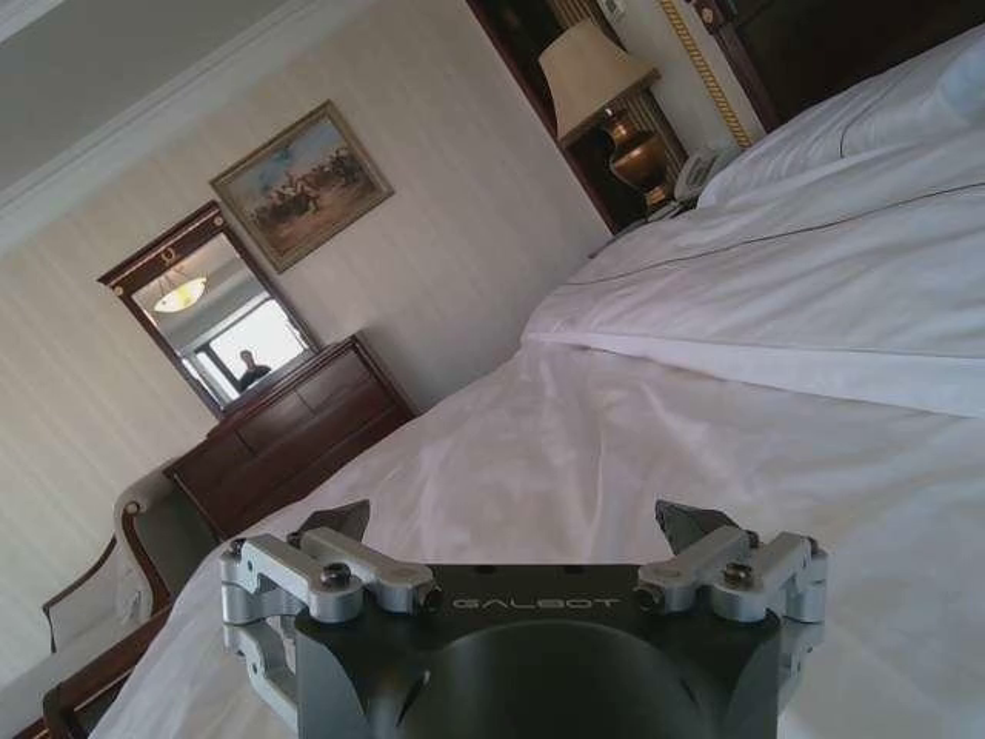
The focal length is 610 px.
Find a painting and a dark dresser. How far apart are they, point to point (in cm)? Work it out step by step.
Painting: pixel (313, 180), depth ≈ 334.5 cm
Dark dresser: pixel (323, 414), depth ≈ 303.8 cm
Gap in the image plane ≈ 129.0 cm
Depth gap = 334.5 - 303.8 = 30.7 cm
Distance = sqrt(gap in the image plane^2 + depth gap^2) = sqrt(129.0^2 + 30.7^2) = 132.6 cm
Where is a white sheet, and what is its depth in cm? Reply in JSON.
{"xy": [545, 462], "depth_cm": 76.1}
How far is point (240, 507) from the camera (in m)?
3.023
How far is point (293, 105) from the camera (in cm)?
329.1
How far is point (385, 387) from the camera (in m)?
3.067
